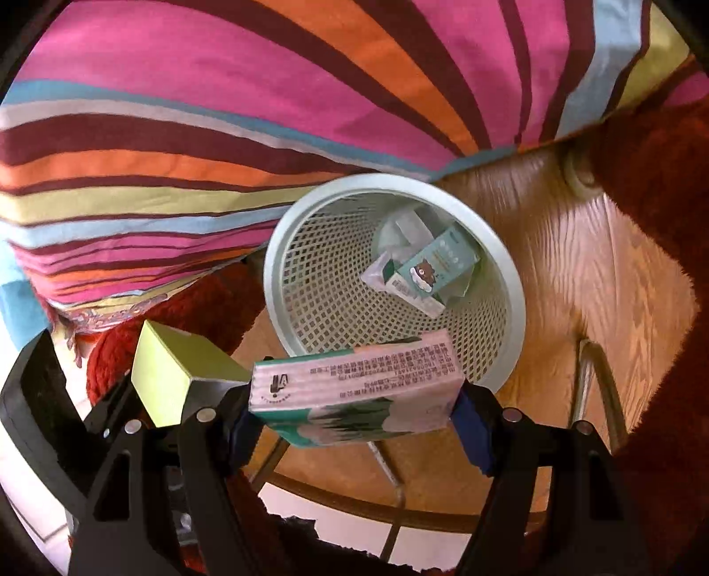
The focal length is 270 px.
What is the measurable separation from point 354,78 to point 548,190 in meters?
0.375

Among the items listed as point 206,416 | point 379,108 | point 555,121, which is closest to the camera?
point 206,416

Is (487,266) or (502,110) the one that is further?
(487,266)

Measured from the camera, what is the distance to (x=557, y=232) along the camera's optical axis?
0.324 meters

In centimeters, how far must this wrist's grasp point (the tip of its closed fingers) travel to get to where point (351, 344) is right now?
21.9

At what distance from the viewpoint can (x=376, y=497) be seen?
76.7cm

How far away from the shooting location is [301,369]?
85mm

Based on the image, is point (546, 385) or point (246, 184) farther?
point (546, 385)

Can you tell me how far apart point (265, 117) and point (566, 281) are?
0.443 meters

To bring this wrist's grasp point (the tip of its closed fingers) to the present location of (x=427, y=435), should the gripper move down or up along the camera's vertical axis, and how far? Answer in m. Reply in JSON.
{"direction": "down", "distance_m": 0.308}

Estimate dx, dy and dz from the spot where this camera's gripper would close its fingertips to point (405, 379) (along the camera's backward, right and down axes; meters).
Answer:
(0.053, 0.012, -0.010)

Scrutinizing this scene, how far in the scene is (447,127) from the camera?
0.450 feet

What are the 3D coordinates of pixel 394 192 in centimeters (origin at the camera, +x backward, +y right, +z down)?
(-18.9, 2.6, -7.2)

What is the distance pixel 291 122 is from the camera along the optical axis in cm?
9.2

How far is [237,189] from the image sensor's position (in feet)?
0.455

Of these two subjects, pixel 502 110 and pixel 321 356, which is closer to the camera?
pixel 321 356

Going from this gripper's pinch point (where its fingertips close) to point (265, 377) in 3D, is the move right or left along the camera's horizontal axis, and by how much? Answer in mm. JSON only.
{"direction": "left", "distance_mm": 33}

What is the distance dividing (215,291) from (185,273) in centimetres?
5.7

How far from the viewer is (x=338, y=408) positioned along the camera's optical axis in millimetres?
76

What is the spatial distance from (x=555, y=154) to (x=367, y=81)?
1.232 ft

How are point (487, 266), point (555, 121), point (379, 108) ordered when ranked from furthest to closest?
point (487, 266) → point (555, 121) → point (379, 108)

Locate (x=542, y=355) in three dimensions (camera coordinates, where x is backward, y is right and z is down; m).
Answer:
(-0.388, 0.321, 0.114)

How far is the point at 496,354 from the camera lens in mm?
217

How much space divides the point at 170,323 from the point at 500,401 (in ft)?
1.881

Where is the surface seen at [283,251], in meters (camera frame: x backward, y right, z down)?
(-0.256, -0.074, -0.038)

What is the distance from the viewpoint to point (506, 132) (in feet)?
0.516

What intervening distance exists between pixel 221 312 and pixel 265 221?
0.602ft
